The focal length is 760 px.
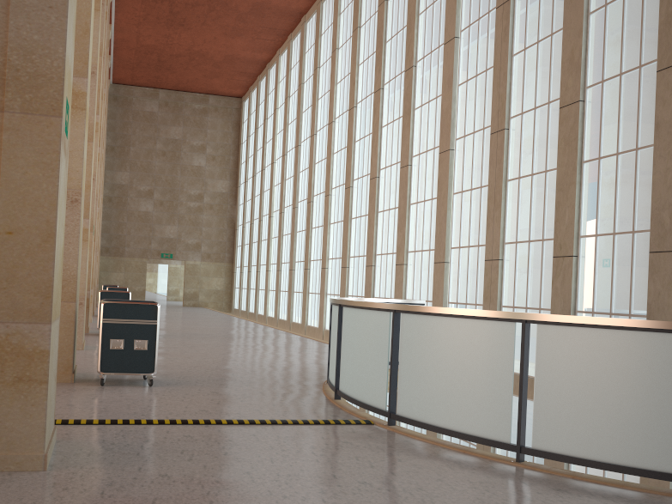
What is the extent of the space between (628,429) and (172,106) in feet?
187

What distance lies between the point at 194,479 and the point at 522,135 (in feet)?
49.2

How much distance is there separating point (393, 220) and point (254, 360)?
10539 millimetres

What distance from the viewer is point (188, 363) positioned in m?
18.0

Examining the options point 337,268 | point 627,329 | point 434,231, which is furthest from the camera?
point 337,268

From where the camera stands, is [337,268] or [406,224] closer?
[406,224]

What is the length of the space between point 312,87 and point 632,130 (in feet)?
87.1

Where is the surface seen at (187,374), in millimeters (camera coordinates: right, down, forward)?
(-3120, 2578, 15786)

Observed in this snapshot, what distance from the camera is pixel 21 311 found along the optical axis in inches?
290

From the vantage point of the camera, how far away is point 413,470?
827 cm

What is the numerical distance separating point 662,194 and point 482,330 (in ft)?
23.3

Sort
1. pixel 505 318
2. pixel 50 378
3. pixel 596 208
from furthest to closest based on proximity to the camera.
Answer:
1. pixel 596 208
2. pixel 505 318
3. pixel 50 378

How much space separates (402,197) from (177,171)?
3730 centimetres

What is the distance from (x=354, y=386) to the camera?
12103 mm

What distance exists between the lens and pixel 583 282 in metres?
17.0

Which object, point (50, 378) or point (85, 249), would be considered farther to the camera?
point (85, 249)

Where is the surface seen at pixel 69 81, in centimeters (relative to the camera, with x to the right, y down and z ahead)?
(-298, -190, 848)

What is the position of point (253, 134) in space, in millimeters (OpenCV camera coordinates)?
(-6229, -8859, 57457)

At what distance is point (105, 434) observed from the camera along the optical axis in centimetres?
930

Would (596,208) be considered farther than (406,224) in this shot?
No

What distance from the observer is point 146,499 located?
6596mm

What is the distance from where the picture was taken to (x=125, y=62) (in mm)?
53879

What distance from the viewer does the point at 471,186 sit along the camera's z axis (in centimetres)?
2246
